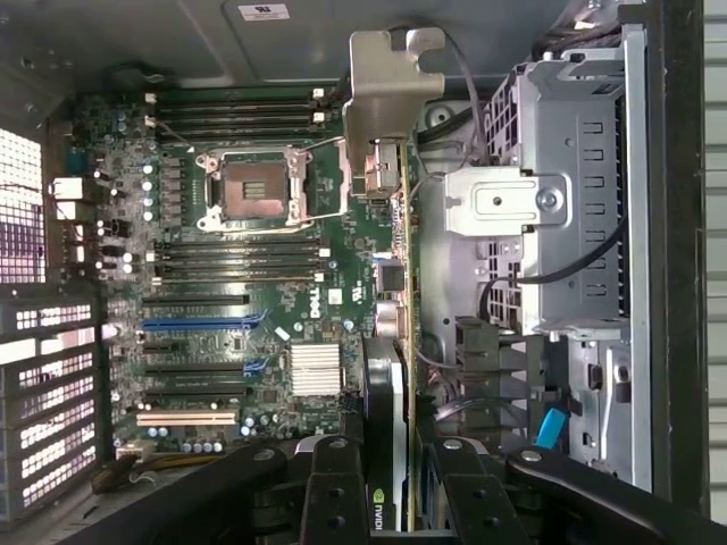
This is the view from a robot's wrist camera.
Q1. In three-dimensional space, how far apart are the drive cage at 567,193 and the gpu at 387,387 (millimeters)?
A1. 245 mm

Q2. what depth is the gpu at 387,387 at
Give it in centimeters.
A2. 13.3 cm

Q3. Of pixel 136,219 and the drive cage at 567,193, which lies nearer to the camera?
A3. The drive cage at 567,193

